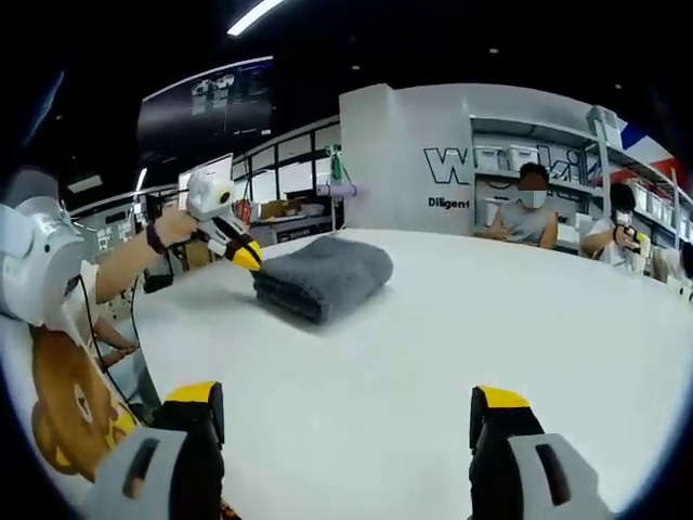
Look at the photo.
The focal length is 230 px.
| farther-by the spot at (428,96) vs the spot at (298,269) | 163 cm. |
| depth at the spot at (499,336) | 24 cm. |
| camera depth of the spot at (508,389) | 16 cm. |
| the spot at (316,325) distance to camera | 31 cm. |
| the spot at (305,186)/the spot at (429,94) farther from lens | The spot at (305,186). |
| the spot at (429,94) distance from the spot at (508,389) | 305 cm. |
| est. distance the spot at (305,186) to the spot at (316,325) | 407 cm. |
